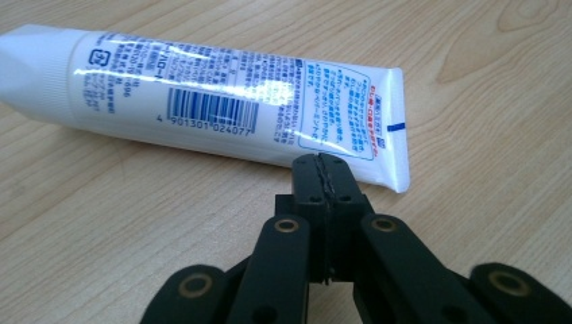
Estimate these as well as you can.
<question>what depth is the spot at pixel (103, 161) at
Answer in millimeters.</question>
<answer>127 millimeters</answer>
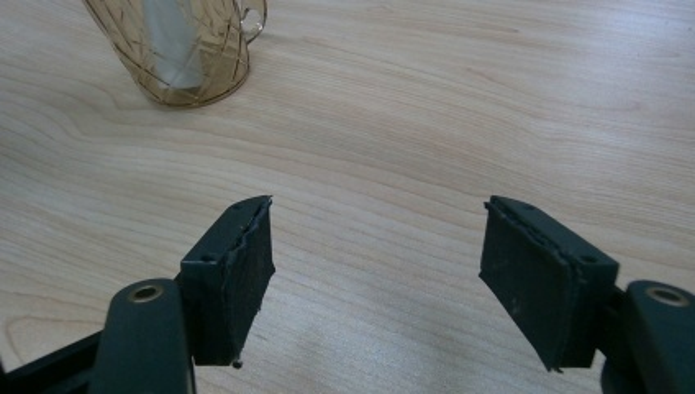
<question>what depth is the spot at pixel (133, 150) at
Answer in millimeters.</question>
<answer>194 millimeters</answer>
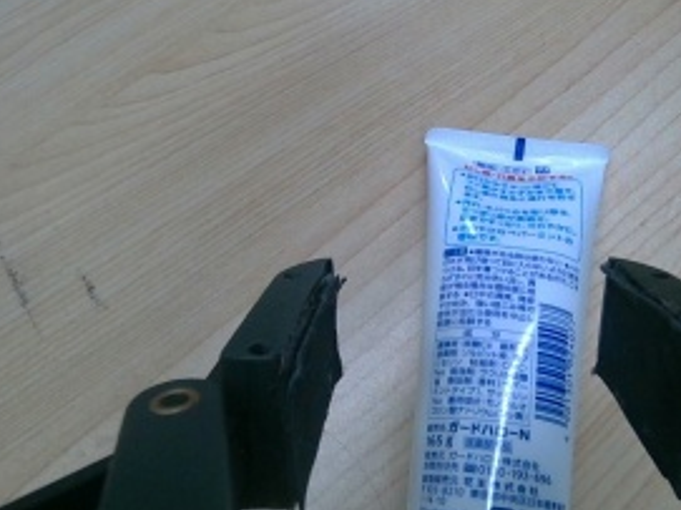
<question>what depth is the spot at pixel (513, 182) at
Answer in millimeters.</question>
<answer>174 millimeters</answer>
